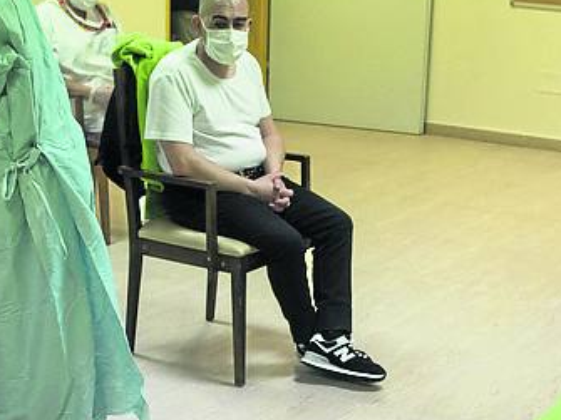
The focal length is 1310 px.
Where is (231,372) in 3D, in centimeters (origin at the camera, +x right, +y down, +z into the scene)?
(-14, 48, 389)

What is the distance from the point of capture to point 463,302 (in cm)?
457

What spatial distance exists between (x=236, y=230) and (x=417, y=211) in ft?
7.20

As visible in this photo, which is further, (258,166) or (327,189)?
(327,189)

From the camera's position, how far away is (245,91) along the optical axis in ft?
13.1

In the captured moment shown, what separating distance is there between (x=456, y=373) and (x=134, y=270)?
1.02 metres

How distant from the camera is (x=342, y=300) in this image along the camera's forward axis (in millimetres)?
3898

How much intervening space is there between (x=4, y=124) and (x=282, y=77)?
5319 millimetres

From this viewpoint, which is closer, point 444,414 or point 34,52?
point 34,52

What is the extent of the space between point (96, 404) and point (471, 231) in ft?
9.10

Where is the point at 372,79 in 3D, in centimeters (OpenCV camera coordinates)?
(54, -76, 770)

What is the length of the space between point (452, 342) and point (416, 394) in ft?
1.53

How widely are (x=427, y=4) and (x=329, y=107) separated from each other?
883 mm

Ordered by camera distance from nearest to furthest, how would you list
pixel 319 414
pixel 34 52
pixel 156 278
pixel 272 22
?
1. pixel 34 52
2. pixel 319 414
3. pixel 156 278
4. pixel 272 22

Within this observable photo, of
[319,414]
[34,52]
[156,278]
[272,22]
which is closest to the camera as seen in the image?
[34,52]

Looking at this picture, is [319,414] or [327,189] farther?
[327,189]

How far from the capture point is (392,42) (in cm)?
761

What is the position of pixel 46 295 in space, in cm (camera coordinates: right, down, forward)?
(-51, 19, 286)

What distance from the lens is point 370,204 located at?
19.5 ft

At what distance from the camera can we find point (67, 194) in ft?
9.33

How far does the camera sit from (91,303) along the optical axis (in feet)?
9.68

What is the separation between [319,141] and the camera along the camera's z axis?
738 cm

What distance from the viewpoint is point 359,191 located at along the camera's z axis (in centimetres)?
619
